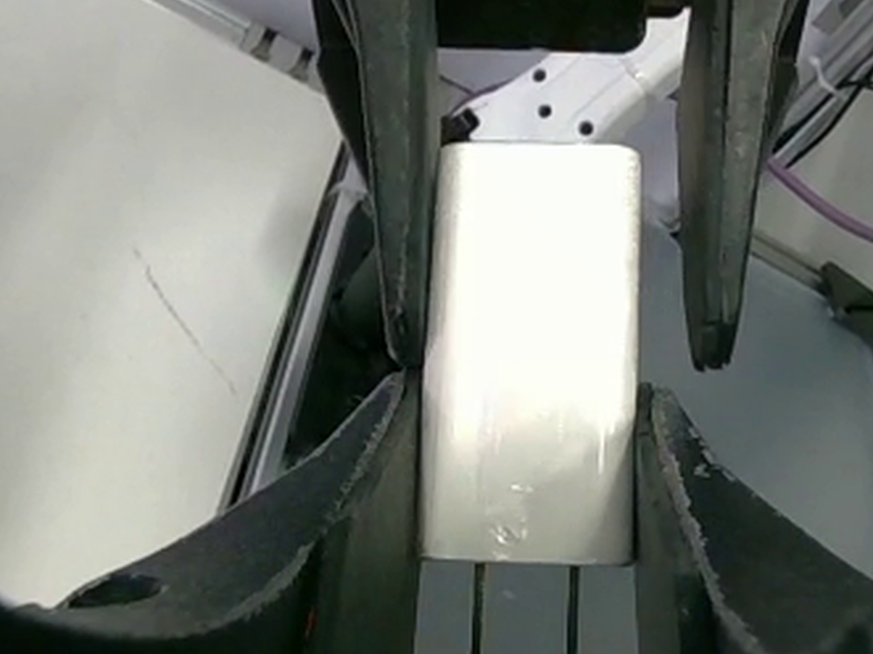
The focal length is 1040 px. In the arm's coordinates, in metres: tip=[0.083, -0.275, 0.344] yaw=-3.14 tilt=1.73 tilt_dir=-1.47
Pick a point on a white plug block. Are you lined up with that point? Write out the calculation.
White plug block: pixel (539, 220)
Spot straight below the gripper: (538, 403)
Error right in the picture ≈ -0.012 m
Error up in the picture ≈ 0.015 m
Picture right, in the arm's axes = (cos(yaw), sin(yaw)) = (cos(-3.14), sin(-3.14)) = (-1.000, -0.002)
Picture up, in the arm's axes = (-sin(yaw), cos(yaw)) = (0.002, -1.000)
Move = error right · picture right + error up · picture up = -0.012 · (-1.000, -0.002) + 0.015 · (0.002, -1.000) = (0.012, -0.015) m
New position = tip + move = (0.083, -0.275) + (0.012, -0.015) = (0.095, -0.290) m
Length of the move = √(0.012² + (-0.015)²) = 0.019 m
Lined up (within 0.02 m)? 0.019 < 0.02, so yes
